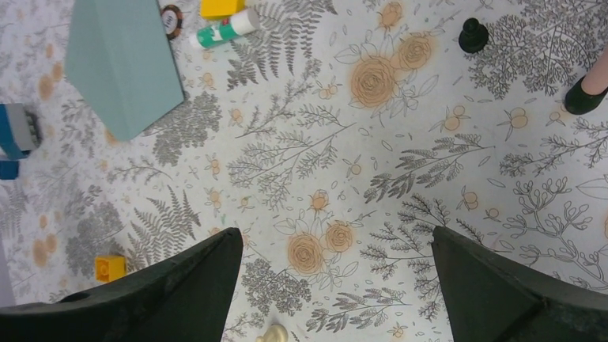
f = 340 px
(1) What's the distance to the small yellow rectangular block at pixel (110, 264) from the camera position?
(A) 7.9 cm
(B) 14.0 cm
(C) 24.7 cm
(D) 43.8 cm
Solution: (D) 43.8 cm
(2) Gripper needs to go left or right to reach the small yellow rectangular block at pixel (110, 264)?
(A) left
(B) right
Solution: (A) left
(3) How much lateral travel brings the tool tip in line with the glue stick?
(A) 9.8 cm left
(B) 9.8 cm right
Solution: (A) 9.8 cm left
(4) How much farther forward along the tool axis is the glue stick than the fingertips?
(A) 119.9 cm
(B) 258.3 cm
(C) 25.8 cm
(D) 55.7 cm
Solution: (C) 25.8 cm
